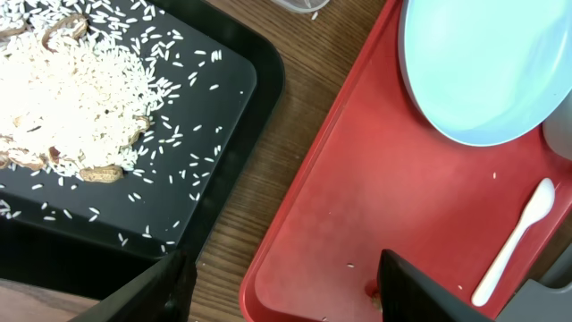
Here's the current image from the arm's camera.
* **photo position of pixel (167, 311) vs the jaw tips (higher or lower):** lower
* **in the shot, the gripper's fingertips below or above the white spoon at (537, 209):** below
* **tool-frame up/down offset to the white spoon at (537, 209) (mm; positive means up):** -108
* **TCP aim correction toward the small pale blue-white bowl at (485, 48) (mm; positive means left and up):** -168, 52
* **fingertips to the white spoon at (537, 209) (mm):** 341
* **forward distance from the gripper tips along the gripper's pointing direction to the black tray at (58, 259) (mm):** 67
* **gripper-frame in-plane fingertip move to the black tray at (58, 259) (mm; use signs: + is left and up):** 146, -66
